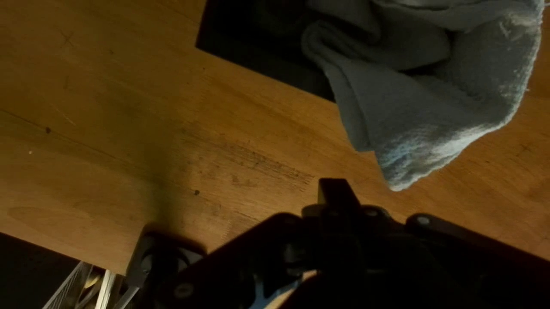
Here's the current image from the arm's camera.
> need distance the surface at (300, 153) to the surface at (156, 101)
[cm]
Estimated: 14.5 cm.
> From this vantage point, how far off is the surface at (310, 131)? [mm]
302 mm or so.
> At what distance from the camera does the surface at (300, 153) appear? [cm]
I'd say 31.2 cm.
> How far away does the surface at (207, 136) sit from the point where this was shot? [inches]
12.0 in or so.
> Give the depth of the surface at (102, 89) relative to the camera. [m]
Looks like 0.288 m.
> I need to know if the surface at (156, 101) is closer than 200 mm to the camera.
No.
